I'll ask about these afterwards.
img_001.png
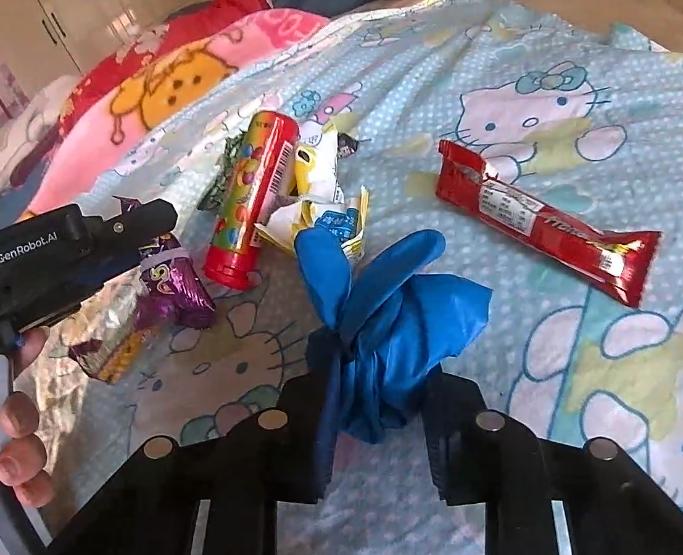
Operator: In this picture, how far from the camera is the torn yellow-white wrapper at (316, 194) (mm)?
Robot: Somewhere near 179 millimetres.
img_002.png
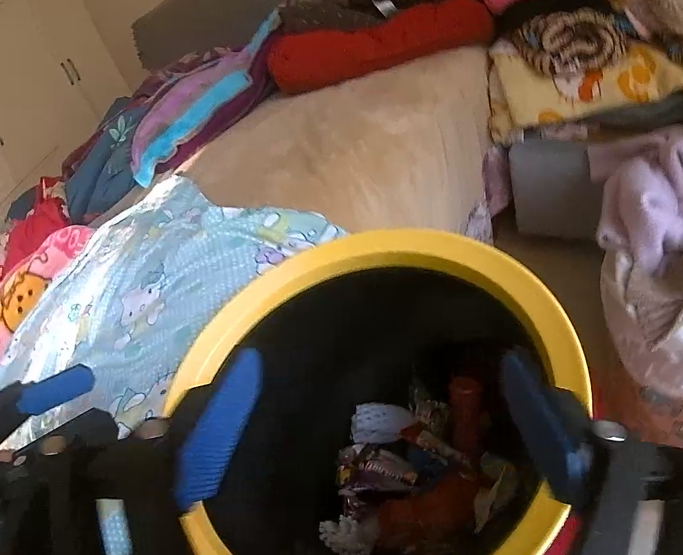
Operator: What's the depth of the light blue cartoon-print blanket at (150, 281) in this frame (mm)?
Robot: Close to 434 millimetres.
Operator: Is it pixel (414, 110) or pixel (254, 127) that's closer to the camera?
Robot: Pixel (414, 110), by the look of it.
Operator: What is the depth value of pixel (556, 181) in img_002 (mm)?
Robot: Roughly 621 millimetres.
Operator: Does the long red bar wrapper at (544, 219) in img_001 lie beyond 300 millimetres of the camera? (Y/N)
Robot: N
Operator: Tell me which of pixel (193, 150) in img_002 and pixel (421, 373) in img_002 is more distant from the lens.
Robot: Looks like pixel (193, 150) in img_002.
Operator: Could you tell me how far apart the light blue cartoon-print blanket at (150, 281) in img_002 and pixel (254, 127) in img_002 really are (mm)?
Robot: Close to 446 millimetres.
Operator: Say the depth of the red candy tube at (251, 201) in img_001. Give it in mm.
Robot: 183 millimetres from the camera.
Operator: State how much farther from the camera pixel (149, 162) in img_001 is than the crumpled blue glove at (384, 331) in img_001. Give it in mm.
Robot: Pixel (149, 162) in img_001 is farther by 313 millimetres.
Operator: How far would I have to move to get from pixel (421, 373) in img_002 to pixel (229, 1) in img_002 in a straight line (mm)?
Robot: Roughly 1786 millimetres in a straight line.
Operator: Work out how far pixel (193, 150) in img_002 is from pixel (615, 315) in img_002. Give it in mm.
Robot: I'd say 865 millimetres.
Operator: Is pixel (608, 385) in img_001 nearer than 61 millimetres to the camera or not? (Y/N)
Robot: N
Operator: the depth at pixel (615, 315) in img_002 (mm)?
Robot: 317 millimetres or so.
